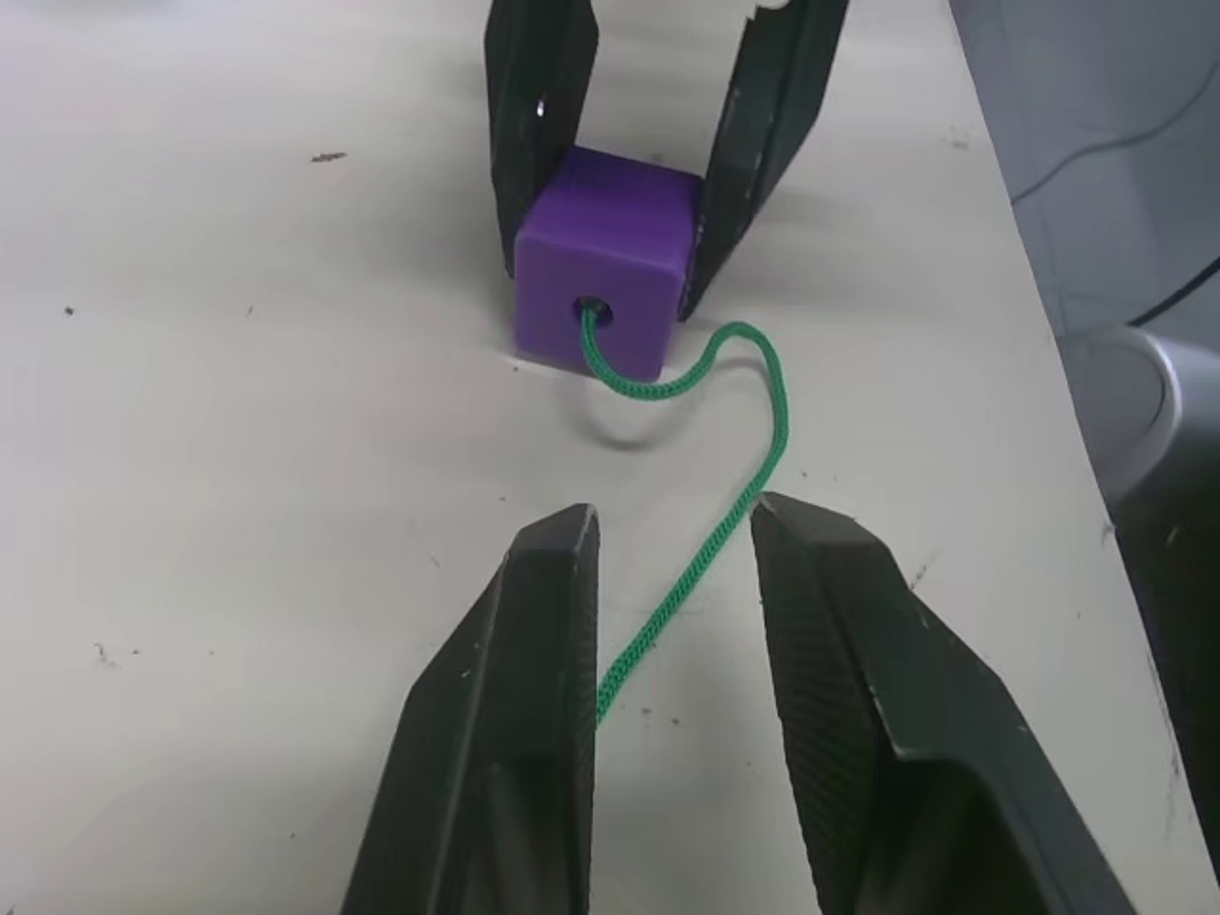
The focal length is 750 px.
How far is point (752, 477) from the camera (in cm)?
15.1
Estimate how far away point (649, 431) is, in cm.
15.5
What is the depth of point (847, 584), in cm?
7.2
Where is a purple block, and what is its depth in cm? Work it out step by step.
Location: (607, 229)
Edge pixels: (515, 244), (682, 281)
Size in the image = √((682 − 515)² + (281 − 244)²) = 171 px
Real size ≈ 3.2 cm
Distance = focal length × real size / size in the image = 750 × 3.2 / 171 = 14.0 cm
